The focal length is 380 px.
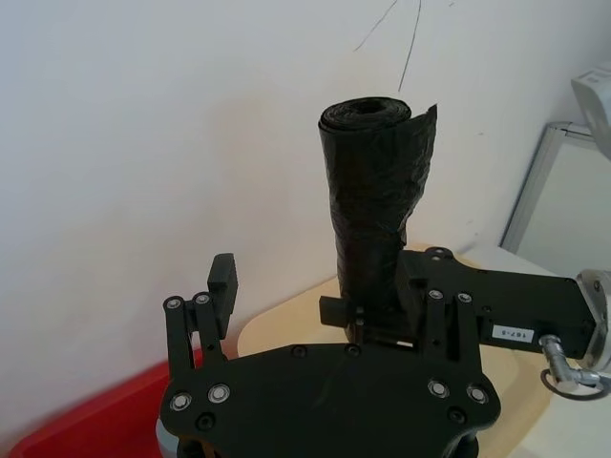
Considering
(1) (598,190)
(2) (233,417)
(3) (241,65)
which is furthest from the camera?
(1) (598,190)

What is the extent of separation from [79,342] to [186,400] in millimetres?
248

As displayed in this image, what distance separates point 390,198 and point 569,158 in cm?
78.3

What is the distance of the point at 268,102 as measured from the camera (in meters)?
0.317

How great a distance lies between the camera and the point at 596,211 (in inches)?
29.49

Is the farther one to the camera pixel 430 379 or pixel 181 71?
pixel 181 71

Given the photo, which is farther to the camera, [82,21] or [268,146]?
[268,146]

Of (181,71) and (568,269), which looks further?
(568,269)

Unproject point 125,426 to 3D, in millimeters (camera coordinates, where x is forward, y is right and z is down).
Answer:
(351, -169, 185)

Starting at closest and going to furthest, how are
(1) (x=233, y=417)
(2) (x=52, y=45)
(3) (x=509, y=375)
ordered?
(1) (x=233, y=417) → (2) (x=52, y=45) → (3) (x=509, y=375)

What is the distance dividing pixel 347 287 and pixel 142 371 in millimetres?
254

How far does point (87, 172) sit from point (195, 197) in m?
0.083

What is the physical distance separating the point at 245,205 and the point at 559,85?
684 mm

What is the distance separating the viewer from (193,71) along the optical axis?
26.4 cm

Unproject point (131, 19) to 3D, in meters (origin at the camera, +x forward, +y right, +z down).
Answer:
(0.226, -0.105, -0.128)

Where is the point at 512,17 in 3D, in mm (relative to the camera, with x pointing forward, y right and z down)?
(494, 276, -283)

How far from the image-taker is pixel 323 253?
46.0 centimetres

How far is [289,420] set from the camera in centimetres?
9.7

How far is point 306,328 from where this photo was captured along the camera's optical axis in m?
0.464

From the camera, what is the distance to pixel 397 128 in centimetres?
14.4

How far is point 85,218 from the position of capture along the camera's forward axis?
259 millimetres

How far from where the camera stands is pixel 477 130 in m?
0.576

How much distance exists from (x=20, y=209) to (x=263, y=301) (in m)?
0.250
